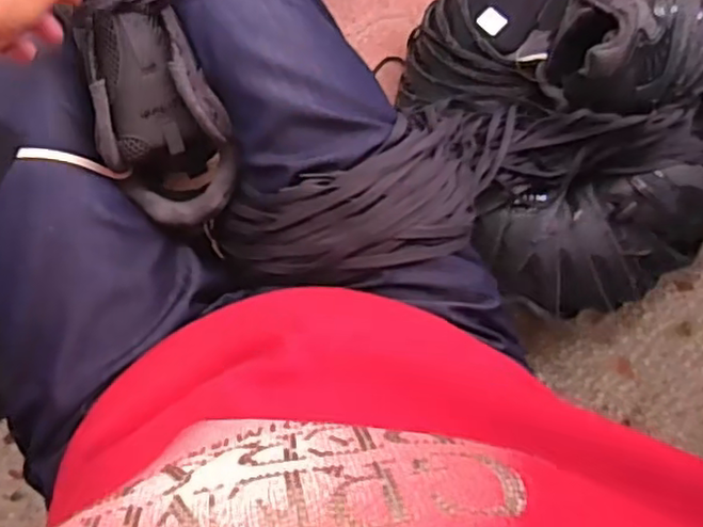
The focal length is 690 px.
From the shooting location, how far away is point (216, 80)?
1.484ft

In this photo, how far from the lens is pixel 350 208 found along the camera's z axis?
0.44 m

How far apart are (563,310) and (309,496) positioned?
2.303 ft

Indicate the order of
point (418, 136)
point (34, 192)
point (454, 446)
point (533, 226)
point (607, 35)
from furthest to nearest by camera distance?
point (533, 226) → point (607, 35) → point (418, 136) → point (34, 192) → point (454, 446)

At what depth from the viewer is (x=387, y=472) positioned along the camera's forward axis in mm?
205

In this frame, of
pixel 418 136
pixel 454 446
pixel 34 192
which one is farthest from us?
pixel 418 136

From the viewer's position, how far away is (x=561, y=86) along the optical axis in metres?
0.74

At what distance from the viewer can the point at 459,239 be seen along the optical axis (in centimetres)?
48.4

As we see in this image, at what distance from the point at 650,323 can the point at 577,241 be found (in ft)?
1.10

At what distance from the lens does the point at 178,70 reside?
430 mm

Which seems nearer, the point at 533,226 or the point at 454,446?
the point at 454,446

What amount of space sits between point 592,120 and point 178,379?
1.736 ft

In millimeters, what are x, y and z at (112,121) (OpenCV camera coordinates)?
(-159, -95, 437)

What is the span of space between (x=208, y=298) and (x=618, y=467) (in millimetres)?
320

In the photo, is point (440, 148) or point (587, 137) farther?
point (587, 137)

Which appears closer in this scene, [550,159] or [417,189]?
[417,189]

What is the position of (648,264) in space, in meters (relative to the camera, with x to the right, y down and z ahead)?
(0.326, -0.003, 0.815)

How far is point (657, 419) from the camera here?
109.8cm

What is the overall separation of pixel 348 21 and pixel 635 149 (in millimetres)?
373

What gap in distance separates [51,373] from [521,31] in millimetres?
638

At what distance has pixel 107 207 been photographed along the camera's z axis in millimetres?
449

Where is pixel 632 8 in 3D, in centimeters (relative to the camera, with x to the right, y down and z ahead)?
(26.6, -24.7, 67.8)

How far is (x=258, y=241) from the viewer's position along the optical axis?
18.16 inches
